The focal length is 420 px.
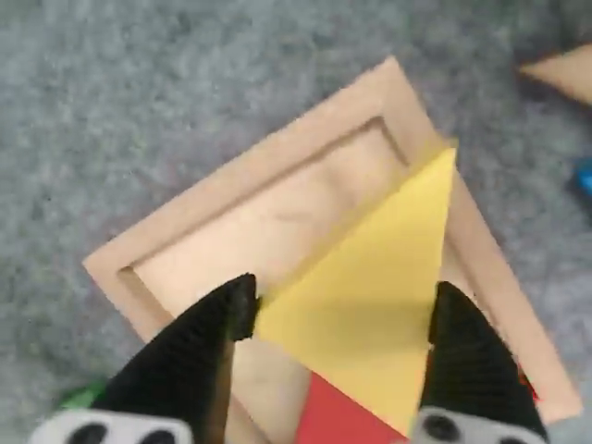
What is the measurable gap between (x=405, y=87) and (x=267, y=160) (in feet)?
0.146

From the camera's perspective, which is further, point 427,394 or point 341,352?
point 341,352

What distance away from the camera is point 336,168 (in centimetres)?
13.0

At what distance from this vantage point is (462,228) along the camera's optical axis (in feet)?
0.420

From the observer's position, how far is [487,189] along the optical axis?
129mm

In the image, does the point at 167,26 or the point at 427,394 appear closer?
the point at 427,394

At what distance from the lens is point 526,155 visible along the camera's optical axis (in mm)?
123

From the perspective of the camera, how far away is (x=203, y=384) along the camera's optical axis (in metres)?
0.085

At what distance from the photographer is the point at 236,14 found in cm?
11.5

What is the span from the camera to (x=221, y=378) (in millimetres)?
90

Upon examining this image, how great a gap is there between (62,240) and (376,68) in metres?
0.126

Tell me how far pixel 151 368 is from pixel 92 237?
82 mm

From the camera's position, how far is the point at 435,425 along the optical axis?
0.074 metres

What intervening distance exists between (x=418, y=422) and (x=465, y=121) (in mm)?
83

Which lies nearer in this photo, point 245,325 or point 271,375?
point 245,325

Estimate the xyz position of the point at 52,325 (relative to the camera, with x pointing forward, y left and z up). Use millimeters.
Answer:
(176, 100, -45)

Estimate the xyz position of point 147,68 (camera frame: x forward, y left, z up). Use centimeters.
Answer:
(12.4, 4.2, 4.3)

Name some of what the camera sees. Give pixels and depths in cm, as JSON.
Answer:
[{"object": "yellow triangle", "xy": [371, 296], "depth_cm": 11.8}, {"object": "square wooden tray", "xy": [231, 185], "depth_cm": 13.4}]
